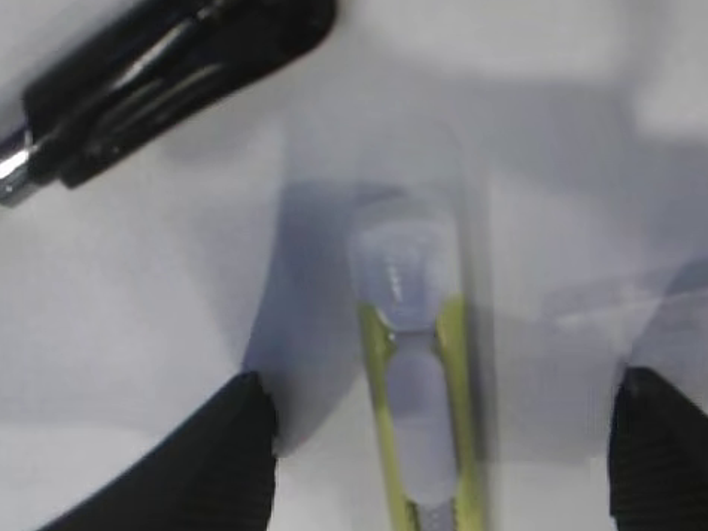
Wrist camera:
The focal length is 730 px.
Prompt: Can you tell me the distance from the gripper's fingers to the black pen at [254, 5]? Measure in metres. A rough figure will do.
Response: 0.07 m

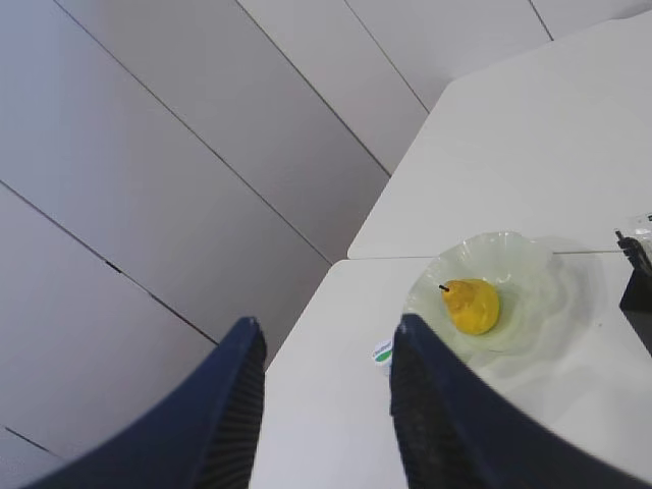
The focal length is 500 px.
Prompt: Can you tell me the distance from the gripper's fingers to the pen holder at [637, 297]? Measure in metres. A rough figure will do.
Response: 0.45 m

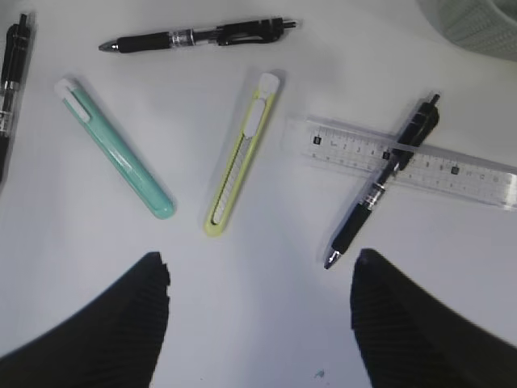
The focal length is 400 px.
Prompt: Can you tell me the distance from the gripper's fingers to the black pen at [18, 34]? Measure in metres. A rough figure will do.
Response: 0.29 m

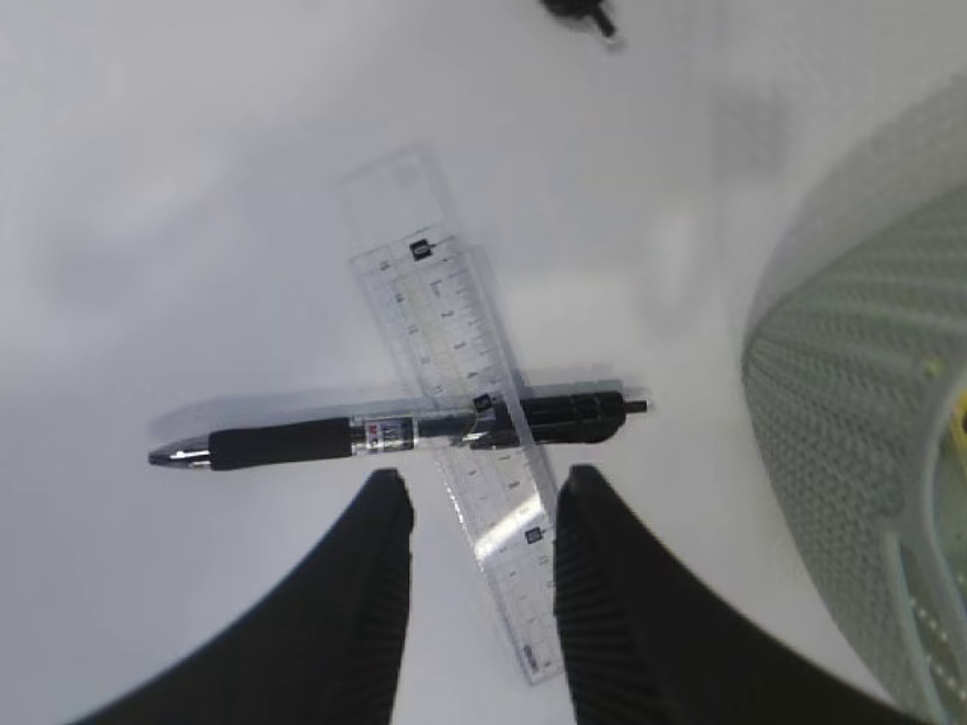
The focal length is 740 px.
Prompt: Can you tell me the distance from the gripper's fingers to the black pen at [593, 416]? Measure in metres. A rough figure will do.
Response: 0.11 m

